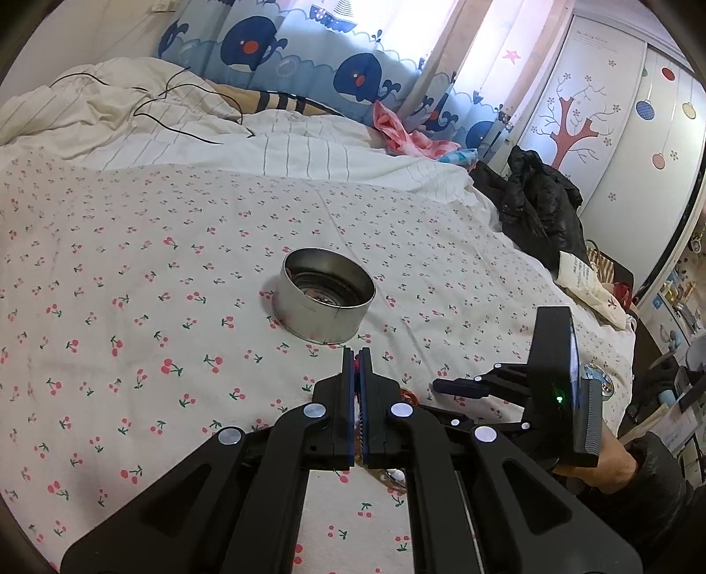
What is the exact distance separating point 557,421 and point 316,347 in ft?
0.696

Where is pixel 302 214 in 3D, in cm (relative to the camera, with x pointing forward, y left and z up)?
(42.2, 7.8, 11.7)

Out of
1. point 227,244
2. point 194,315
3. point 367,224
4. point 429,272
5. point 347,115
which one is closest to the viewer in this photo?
point 194,315

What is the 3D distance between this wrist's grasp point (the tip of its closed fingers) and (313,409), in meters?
0.054

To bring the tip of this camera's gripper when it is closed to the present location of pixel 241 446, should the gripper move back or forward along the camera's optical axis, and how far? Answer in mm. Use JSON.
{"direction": "back", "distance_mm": 71}

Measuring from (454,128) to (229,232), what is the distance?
4.190 feet

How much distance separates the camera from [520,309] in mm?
439

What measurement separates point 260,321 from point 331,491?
161mm

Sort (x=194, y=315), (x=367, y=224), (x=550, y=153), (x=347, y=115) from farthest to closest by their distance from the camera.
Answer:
(x=550, y=153) > (x=347, y=115) > (x=367, y=224) > (x=194, y=315)

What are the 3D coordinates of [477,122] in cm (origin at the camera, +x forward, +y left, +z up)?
(110.9, -65.3, 85.8)

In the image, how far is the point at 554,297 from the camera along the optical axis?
23.29 inches

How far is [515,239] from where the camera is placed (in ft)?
2.655

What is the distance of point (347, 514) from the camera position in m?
0.138

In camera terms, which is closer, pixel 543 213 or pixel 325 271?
pixel 325 271

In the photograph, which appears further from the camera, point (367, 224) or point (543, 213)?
point (543, 213)

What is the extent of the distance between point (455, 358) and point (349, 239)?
235 millimetres

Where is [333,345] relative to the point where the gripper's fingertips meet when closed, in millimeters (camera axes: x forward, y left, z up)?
(132, 17, -22)

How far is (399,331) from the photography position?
300mm

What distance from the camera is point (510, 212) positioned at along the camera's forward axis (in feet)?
2.663

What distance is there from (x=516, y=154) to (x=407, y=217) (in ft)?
2.604

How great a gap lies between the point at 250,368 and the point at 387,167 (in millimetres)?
707

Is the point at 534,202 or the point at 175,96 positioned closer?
the point at 175,96

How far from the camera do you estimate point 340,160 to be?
2.154ft

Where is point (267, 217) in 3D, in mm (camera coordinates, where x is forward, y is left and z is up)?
(382, 125, 105)

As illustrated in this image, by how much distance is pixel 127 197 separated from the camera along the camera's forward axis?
279 mm

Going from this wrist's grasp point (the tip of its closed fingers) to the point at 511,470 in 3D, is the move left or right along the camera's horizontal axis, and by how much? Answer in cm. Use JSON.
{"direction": "right", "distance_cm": 4.2}

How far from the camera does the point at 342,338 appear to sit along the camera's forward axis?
10.46 inches
